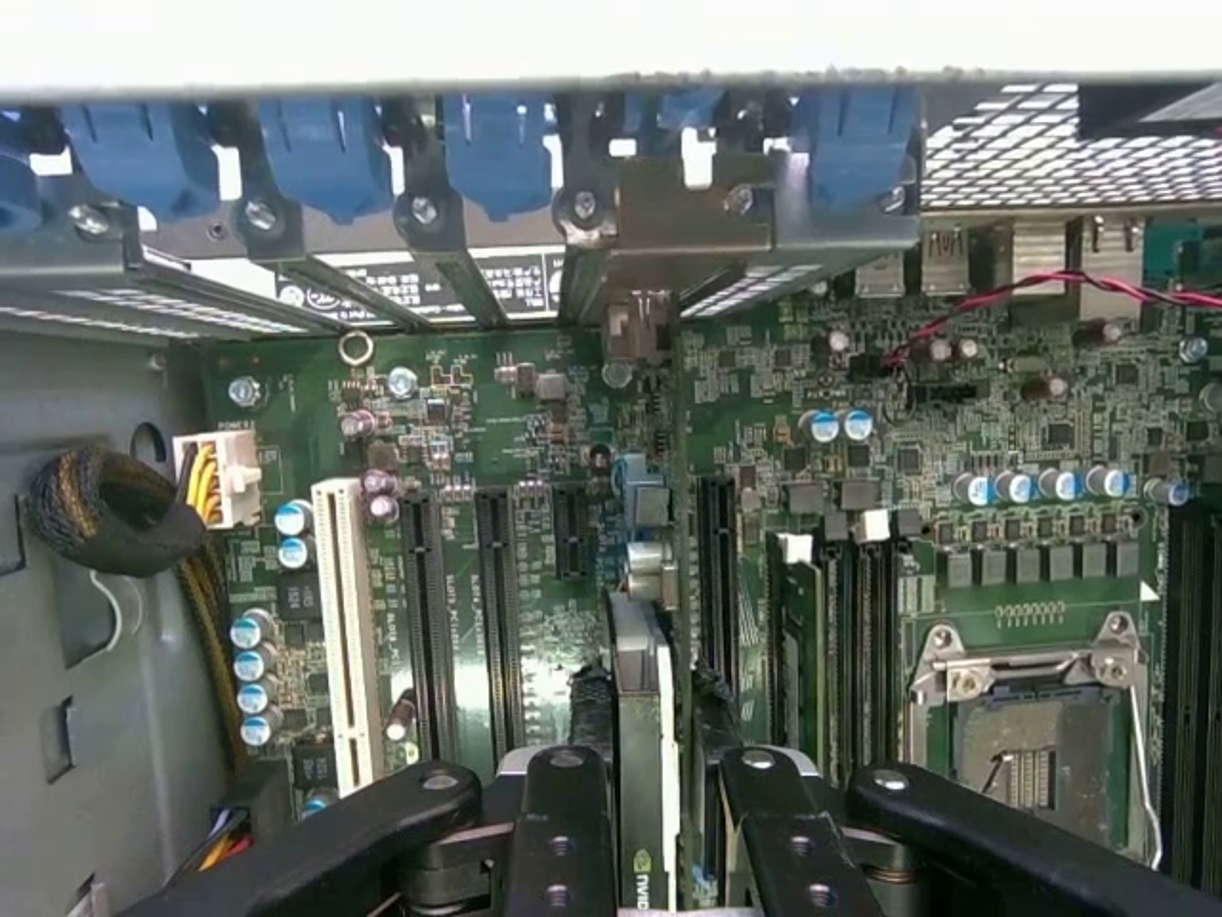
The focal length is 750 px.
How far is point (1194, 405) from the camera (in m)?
0.221
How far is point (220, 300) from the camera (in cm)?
12.9
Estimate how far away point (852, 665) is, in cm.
21.7
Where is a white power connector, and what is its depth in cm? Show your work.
Pixel: (239, 472)
Edge pixels: (212, 432), (226, 528)
Size in pixels = √((226 − 212)² + (528 − 432)²) = 97 px
Real size ≈ 2.4 cm
Distance = focal length × real size / size in pixels = 750 × 2.4 / 97 = 18.6 cm
